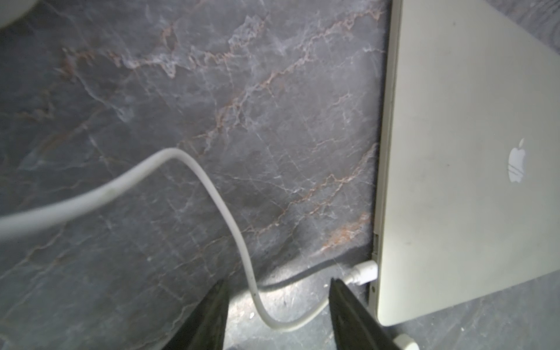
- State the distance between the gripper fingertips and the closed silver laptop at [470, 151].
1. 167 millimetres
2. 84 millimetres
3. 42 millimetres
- 1.
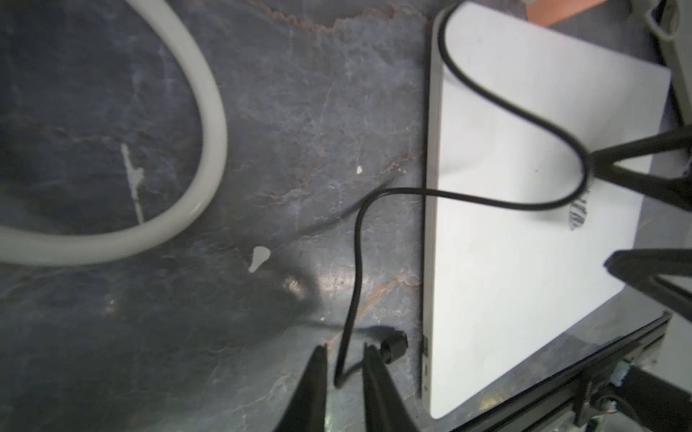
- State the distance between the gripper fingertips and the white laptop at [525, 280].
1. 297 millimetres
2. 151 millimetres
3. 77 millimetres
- 2.
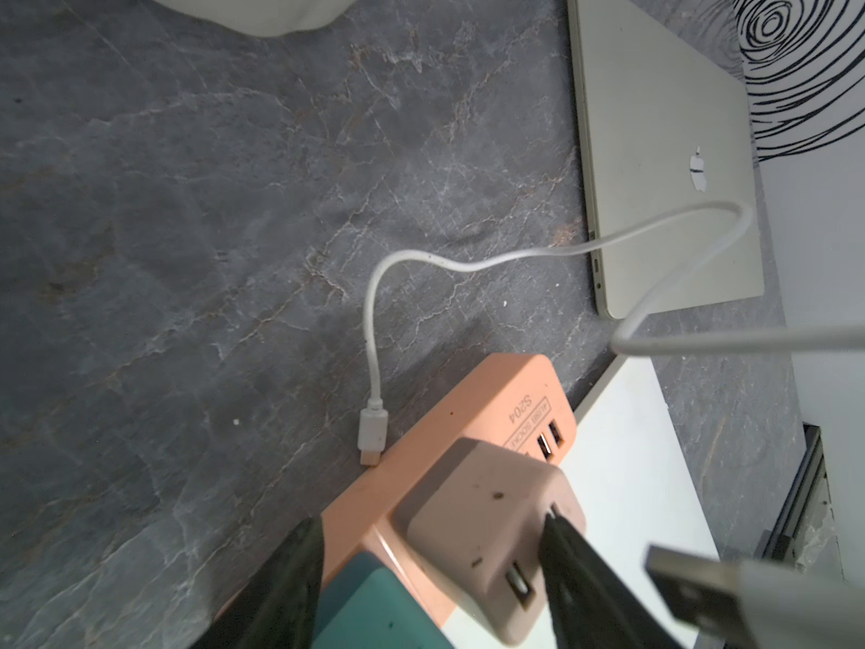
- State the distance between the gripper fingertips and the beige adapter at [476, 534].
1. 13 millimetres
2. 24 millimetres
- 1.
